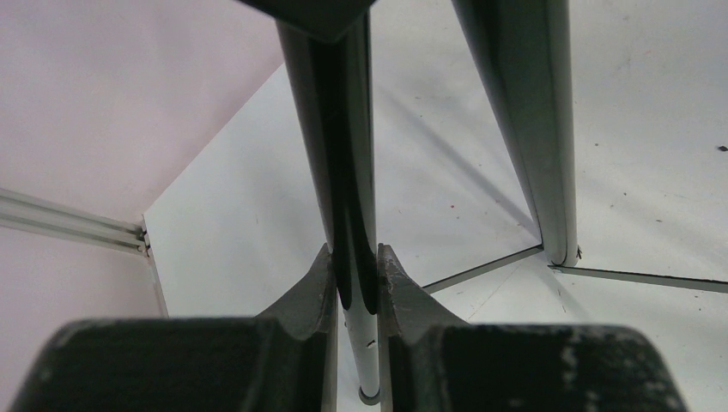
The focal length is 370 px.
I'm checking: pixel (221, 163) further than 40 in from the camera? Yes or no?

No.

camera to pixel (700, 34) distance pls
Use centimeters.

Roughly 26.4 cm.

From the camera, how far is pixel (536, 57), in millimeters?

I'd estimate 78 mm.

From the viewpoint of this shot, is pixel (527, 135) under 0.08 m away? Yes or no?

No.

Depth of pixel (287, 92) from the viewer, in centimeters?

Its depth is about 47.2 cm.

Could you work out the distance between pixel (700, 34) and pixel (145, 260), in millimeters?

About 672 mm.

